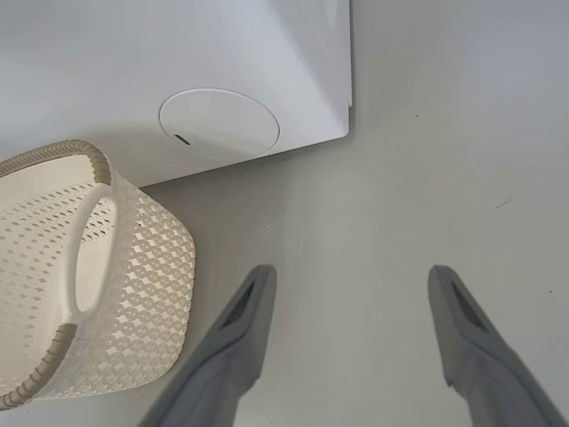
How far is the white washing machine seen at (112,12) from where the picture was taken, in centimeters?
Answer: 25.7 centimeters
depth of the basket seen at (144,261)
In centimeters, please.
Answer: 34.4 centimeters
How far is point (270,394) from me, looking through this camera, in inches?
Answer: 13.2 inches
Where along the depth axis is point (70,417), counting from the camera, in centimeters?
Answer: 44.2 centimeters
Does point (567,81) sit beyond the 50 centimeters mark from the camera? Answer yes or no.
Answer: no
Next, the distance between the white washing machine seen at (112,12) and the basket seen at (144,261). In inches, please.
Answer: 7.5 inches
